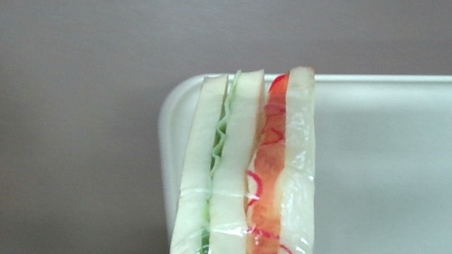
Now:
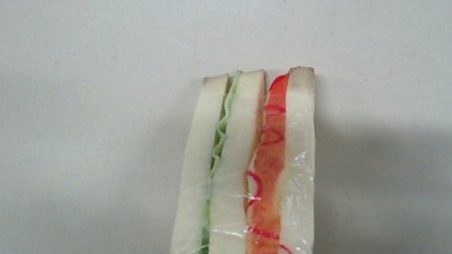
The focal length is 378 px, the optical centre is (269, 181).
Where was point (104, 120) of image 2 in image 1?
[327, 228]
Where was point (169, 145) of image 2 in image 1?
[374, 240]
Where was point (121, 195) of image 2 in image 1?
out of view
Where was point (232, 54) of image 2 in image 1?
[424, 176]
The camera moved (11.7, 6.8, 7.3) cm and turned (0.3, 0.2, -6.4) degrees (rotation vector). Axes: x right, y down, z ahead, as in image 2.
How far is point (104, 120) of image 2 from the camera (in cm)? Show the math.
Match in image 1: (327, 228)
Lens distortion: small
Without the rotation = (327, 228) rotated by (-0.3, -0.2, 6.4) degrees = (320, 236)
Parallax in x = 320 - 104 = 216 px
Pixels from centre = 320 - 269 = 51 px
Depth = (focal length × move right - pixels from centre × move ahead) / parallax = (378 × 11.7 - 51 × 7.3) / 216 = (4422.6 - 372.3) / 216 = 4050.3 / 216 = 18.8 cm
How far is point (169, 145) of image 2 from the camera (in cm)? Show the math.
Match in image 1: (374, 240)
Lens distortion: small
Without the rotation = (374, 240) rotated by (-0.3, -0.2, 6.4) degrees = (365, 253)
Parallax in x = 365 - 169 = 196 px
Pixels from centre = 365 - 269 = 96 px
Depth = (focal length × move right - pixels from centre × move ahead) / parallax = (378 × 11.7 - 96 × 7.3) / 196 = (4422.6 - 700.8) / 196 = 3721.8 / 196 = 19.0 cm
